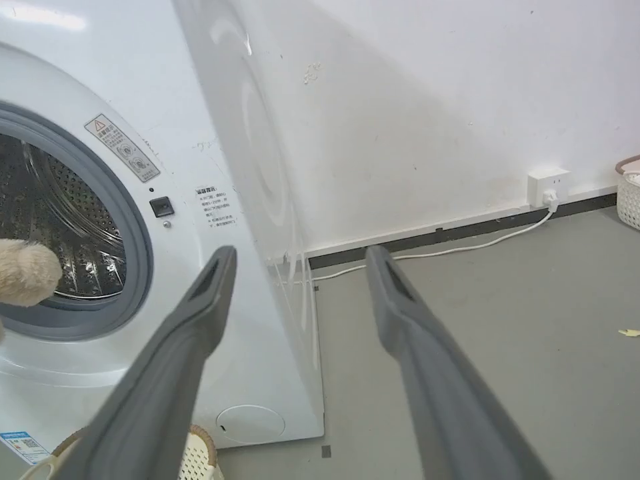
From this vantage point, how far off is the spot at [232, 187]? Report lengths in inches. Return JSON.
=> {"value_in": 13.2}
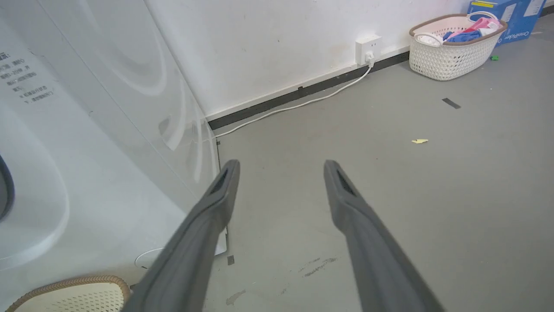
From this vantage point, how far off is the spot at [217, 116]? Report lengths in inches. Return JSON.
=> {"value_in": 33.6}
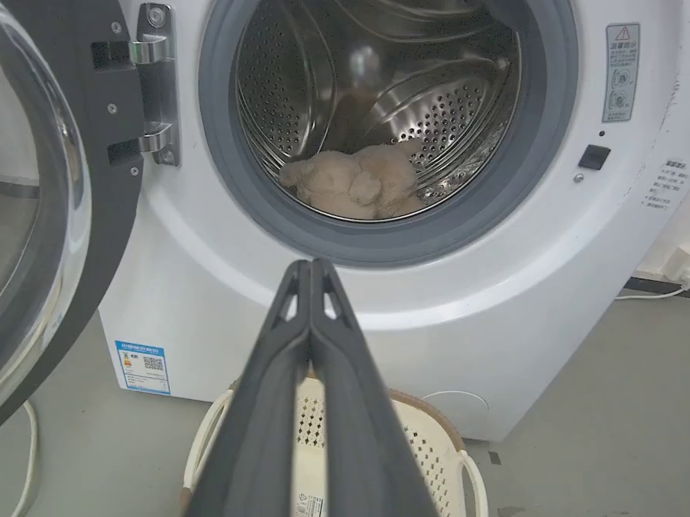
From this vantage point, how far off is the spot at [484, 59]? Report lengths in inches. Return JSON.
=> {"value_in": 25.2}
